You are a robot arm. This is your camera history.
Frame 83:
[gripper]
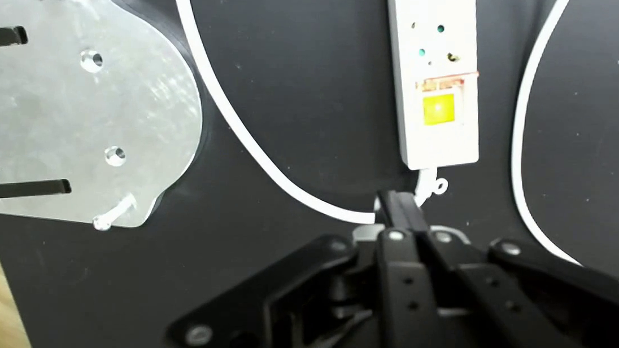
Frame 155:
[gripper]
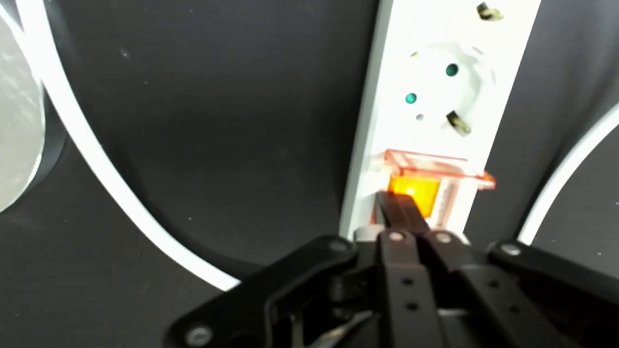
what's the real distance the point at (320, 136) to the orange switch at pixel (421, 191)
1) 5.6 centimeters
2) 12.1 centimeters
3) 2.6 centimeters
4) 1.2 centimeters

1

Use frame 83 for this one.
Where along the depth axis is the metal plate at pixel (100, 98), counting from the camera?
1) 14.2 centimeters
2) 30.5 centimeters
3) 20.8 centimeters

2

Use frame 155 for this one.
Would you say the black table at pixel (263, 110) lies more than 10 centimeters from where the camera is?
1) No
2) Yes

2

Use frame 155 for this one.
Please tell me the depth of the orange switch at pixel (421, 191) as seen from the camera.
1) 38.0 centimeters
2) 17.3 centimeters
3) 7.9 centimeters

2

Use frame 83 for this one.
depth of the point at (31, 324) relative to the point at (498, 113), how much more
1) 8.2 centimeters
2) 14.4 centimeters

1

